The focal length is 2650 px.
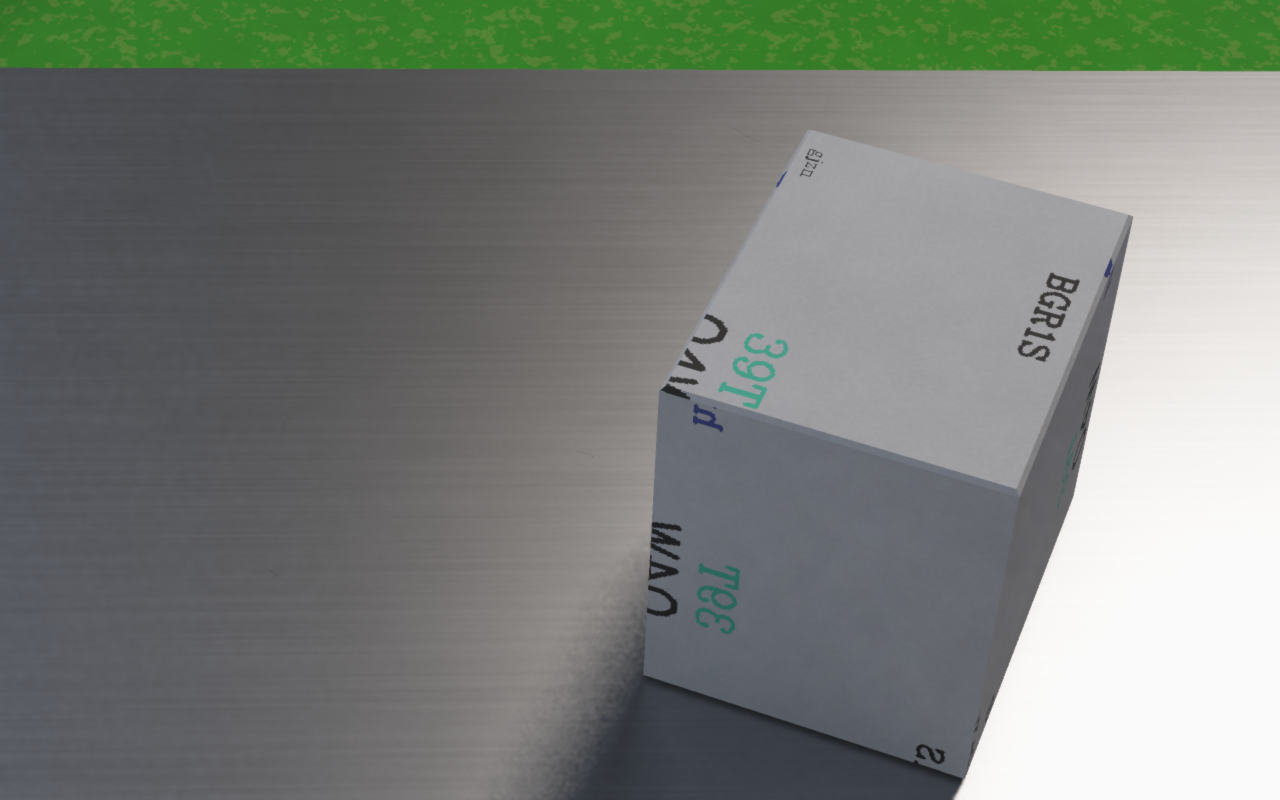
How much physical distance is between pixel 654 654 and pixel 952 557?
0.219 feet

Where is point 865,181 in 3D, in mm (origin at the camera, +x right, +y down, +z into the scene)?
(39, -38, 458)

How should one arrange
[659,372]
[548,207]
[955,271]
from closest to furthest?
[955,271] → [659,372] → [548,207]

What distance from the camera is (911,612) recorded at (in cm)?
43.1

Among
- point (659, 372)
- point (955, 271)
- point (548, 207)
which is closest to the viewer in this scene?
point (955, 271)

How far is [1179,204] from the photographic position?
569 mm

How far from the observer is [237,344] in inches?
20.74

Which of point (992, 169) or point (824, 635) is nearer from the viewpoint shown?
point (824, 635)

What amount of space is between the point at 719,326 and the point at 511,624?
78 mm

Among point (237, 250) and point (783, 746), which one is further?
point (237, 250)

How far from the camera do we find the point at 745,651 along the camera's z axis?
1.487ft

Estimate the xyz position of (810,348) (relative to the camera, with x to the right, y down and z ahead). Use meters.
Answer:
(0.027, -0.008, 0.427)

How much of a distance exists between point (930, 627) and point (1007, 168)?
0.562ft

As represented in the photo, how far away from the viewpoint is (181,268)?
1.780 ft

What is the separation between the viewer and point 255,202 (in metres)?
0.559

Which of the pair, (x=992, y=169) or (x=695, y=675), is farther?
(x=992, y=169)

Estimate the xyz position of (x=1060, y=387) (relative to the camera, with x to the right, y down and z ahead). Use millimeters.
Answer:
(67, -2, 423)

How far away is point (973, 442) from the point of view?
41.3cm

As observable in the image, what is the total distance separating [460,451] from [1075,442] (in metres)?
0.117

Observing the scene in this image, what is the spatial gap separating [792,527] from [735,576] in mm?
18

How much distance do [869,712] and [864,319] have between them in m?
0.069

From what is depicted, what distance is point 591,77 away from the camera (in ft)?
1.949

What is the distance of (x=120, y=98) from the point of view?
0.583 metres
